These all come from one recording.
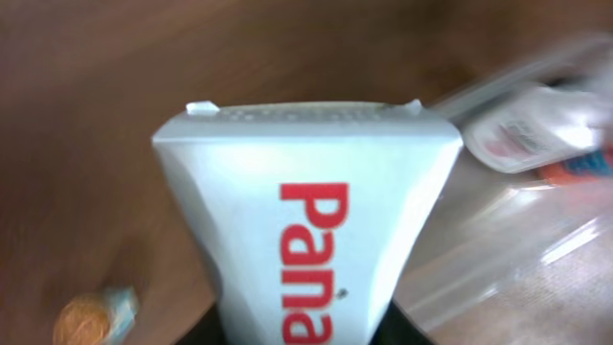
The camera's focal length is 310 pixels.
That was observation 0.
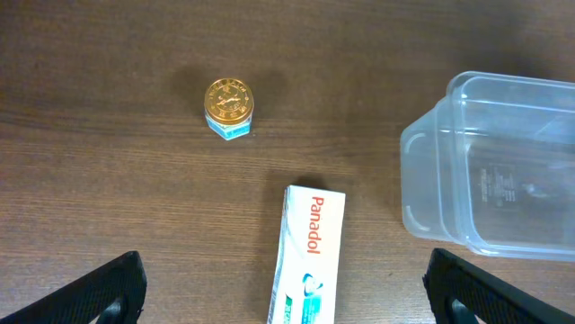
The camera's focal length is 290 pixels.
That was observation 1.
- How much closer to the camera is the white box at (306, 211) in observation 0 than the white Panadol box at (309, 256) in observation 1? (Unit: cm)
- 18.5 centimetres
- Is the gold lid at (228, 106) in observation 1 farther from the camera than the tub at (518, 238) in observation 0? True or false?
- false
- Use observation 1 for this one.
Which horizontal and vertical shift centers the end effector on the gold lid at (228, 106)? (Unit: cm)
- left 4.9 centimetres / up 0.8 centimetres
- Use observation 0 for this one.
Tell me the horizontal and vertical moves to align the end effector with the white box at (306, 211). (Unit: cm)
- right 0.1 centimetres / up 4.3 centimetres
